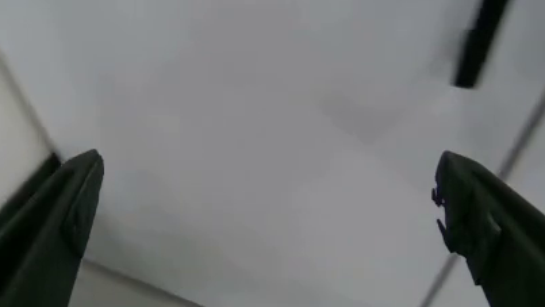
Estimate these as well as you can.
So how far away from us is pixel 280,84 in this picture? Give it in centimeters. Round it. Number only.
24
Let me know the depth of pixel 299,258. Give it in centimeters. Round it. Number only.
38
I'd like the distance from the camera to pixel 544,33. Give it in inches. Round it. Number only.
7
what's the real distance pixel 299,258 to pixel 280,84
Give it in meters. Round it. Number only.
0.19
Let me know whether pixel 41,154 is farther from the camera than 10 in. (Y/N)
Y.
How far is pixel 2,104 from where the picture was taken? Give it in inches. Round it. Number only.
16
